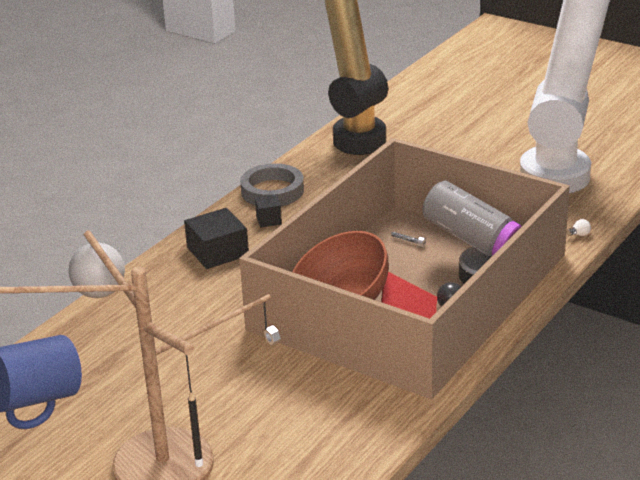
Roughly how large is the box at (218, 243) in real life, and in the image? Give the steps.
Real size ≈ 8.5 cm
Edge pixels: (209, 212), (224, 263)
Size in pixels = sqrt((224 - 209)^2 + (263 - 212)^2) = 53 px
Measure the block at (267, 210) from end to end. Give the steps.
Real size ≈ 4.7 cm
Edge pixels: (266, 196), (270, 225)
Size in pixels = sqrt((270 - 266)^2 + (225 - 196)^2) = 29 px
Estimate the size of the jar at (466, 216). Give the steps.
Real size ≈ 13.4 cm
Edge pixels: (428, 194), (506, 240)
Size in pixels = sqrt((506 - 428)^2 + (240 - 194)^2) = 91 px
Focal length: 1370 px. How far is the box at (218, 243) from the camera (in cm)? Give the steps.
Depth = focal length * real size / size in pixels = 1370 * 8.5 / 53 = 219.7 cm
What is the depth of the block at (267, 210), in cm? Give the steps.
Depth = focal length * real size / size in pixels = 1370 * 4.7 / 29 = 222.0 cm
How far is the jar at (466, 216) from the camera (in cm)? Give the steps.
Depth = focal length * real size / size in pixels = 1370 * 13.4 / 91 = 201.7 cm
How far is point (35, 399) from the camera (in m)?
1.472
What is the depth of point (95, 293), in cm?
161.5
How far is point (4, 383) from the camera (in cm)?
145.2
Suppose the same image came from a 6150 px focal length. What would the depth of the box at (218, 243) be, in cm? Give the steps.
Depth = focal length * real size / size in pixels = 6150 * 8.5 / 53 = 986.3 cm
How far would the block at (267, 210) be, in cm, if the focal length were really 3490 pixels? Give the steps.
Depth = focal length * real size / size in pixels = 3490 * 4.7 / 29 = 565.6 cm
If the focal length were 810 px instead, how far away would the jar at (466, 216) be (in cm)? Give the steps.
Depth = focal length * real size / size in pixels = 810 * 13.4 / 91 = 119.3 cm
